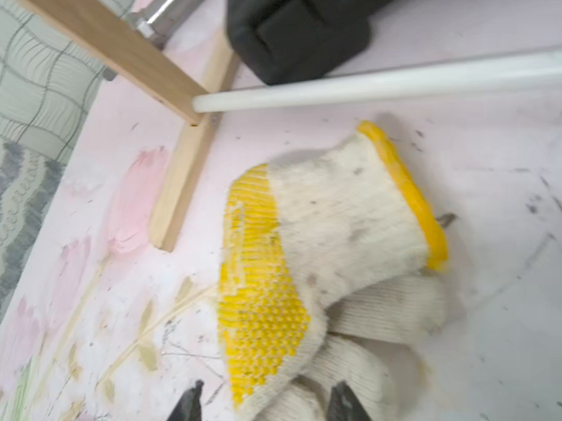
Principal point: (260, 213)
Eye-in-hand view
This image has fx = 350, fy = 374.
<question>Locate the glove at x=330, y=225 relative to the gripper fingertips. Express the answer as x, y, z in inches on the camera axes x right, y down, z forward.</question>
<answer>(1.3, -1.7, 2.9)</answer>
